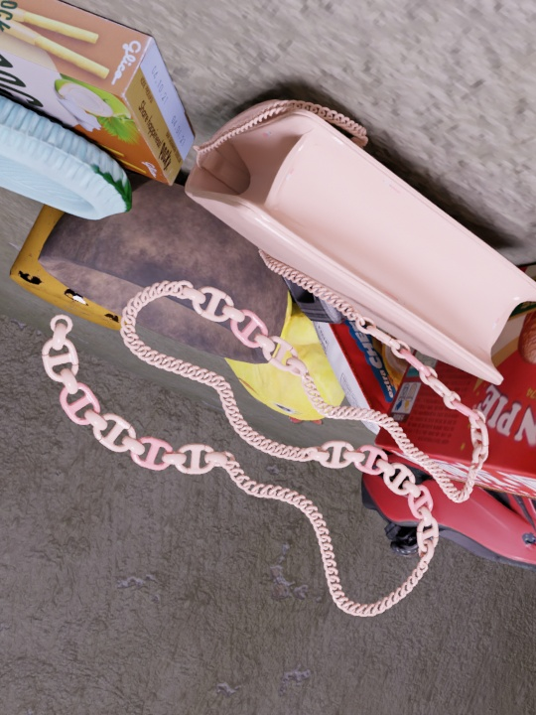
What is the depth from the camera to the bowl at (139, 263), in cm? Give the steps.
Edge pixels: (60, 217), (280, 335)
True size parallel to the image plane ≈ 16.3 cm
Size in the image = sqrt((280 - 60)^2 + (335 - 217)^2) = 250 px
Focal length ≈ 910 px
Depth = focal length * true size / size in the image = 910 * 16.3 / 250 = 59.3 cm
